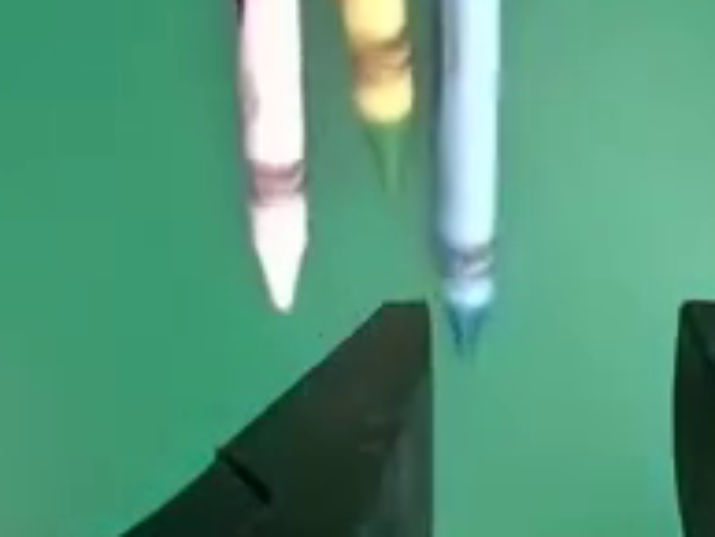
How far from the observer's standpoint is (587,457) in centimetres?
20.8

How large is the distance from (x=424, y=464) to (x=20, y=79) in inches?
4.03

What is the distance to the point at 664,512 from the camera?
0.215 meters

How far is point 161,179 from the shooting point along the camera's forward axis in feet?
0.588

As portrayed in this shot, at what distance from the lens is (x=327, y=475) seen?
0.246ft

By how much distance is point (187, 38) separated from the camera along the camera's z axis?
167mm

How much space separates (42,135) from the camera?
0.176m

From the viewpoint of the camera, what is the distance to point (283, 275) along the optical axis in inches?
7.28

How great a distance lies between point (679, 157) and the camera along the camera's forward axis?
174 mm

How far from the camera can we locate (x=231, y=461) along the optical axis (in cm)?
7.8

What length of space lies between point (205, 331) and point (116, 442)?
2.8 centimetres

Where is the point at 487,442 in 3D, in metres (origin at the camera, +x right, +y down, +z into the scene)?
(0.022, 0.029, 0.207)

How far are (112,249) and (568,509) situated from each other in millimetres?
91

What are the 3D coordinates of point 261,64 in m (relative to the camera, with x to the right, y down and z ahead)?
(-0.013, -0.027, 0.162)

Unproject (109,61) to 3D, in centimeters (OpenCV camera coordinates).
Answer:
(-3.4, -2.9, 16.9)

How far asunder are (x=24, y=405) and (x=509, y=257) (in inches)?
3.28
